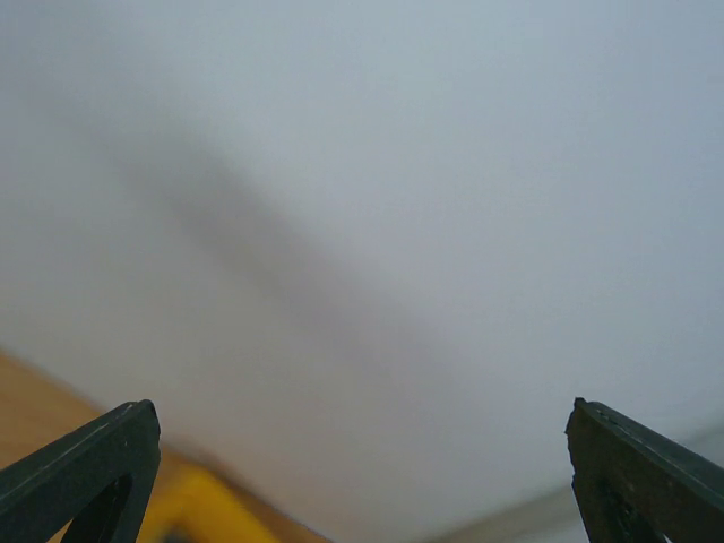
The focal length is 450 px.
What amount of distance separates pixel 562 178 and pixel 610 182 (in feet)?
0.112

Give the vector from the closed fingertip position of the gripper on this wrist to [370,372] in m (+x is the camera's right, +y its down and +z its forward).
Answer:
(0.010, 0.064, 0.320)

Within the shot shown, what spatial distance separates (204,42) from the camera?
0.884ft

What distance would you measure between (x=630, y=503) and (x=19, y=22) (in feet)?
1.220

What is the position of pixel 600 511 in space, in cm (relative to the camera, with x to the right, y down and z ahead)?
(4.5, 4.5, 8.2)

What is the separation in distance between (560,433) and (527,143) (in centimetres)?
30.7

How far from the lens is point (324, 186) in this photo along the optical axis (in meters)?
0.316

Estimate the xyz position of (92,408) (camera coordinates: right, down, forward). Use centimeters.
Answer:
(-27.2, 14.3, 44.9)

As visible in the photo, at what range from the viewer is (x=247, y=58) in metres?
0.273

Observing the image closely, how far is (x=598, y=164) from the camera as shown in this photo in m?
0.299

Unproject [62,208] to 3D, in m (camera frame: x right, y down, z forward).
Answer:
(-0.228, -0.046, 0.339)

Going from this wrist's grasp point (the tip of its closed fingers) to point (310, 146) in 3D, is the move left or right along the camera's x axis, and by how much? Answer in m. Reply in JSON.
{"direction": "left", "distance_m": 0.033}

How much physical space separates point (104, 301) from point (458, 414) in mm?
345

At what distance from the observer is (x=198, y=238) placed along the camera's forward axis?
346 millimetres

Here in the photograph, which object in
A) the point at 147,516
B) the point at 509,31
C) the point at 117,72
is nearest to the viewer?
the point at 509,31

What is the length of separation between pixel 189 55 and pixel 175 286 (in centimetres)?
18.4

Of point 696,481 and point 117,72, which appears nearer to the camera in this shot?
point 696,481

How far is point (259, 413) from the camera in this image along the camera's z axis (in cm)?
45.6

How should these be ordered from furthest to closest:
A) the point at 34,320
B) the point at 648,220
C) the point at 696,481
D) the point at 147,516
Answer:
the point at 34,320 > the point at 147,516 > the point at 648,220 > the point at 696,481

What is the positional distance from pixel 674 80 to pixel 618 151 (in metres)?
0.049

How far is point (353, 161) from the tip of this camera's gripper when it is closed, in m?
0.236

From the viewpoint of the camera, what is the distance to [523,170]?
0.994 feet

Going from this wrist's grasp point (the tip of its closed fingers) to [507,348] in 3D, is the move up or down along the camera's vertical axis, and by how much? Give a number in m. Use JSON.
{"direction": "down", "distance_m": 0.037}

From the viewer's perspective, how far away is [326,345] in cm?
39.9

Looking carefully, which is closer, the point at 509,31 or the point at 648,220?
the point at 509,31

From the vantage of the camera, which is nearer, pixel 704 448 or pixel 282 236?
pixel 282 236

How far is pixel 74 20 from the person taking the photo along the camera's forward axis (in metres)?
0.267
